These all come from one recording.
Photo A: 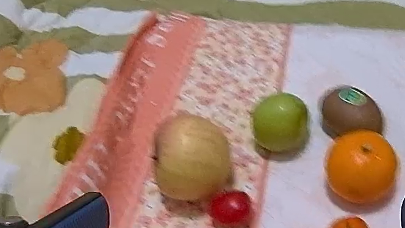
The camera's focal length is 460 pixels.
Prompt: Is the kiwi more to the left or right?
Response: right

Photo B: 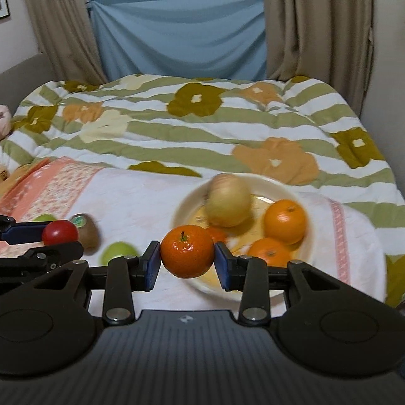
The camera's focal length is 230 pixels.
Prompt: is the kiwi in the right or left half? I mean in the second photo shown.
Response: left

